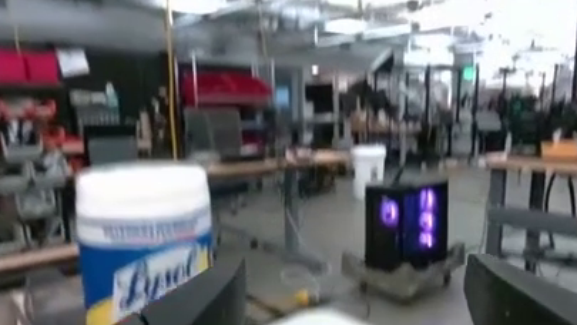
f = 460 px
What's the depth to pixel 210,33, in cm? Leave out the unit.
480.7
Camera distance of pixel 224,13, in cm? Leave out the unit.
481.8
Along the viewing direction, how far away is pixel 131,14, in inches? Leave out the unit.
173.5
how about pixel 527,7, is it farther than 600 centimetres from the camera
no
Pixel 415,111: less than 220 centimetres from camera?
no
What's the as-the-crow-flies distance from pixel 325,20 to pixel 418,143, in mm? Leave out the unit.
1636
